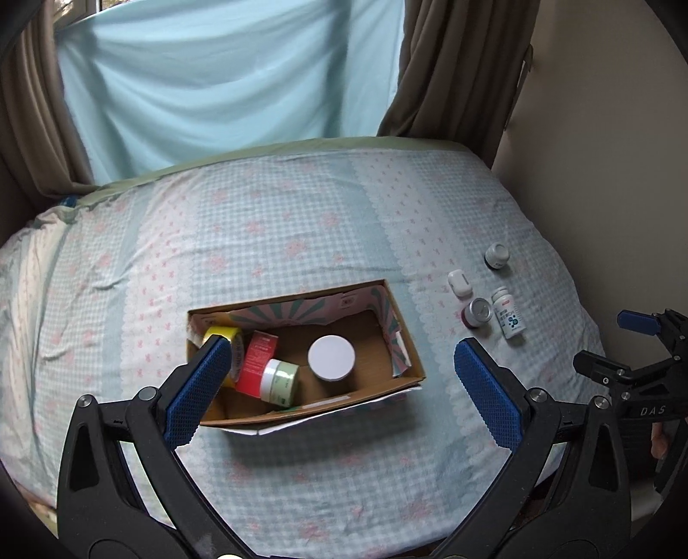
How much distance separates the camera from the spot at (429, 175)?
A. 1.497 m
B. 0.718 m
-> B
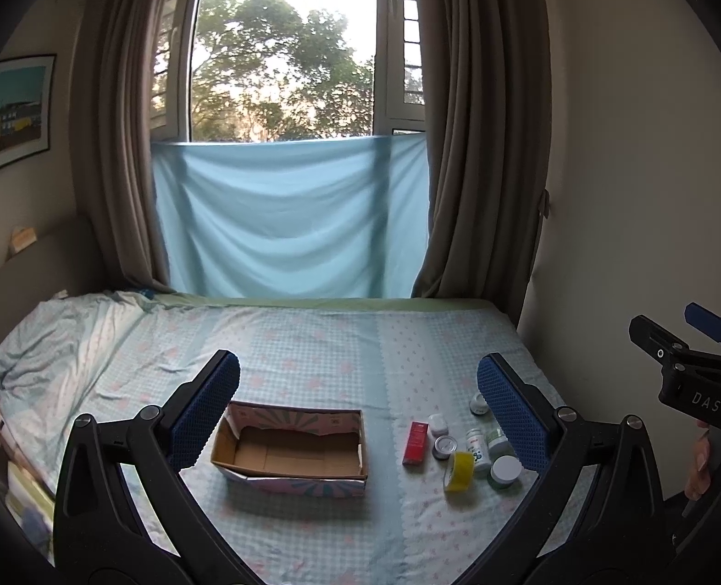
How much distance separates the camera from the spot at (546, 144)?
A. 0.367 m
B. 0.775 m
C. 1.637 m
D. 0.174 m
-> B
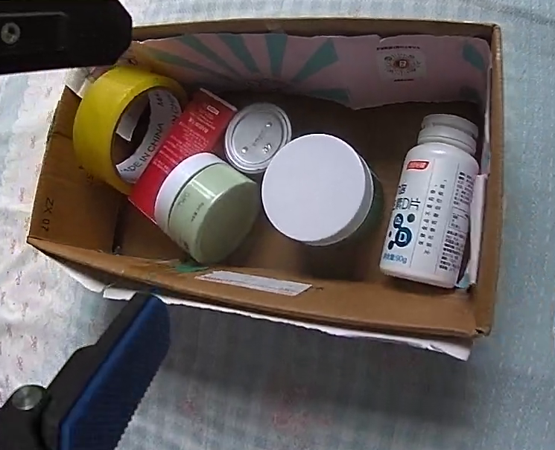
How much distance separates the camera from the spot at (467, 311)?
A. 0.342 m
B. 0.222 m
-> B
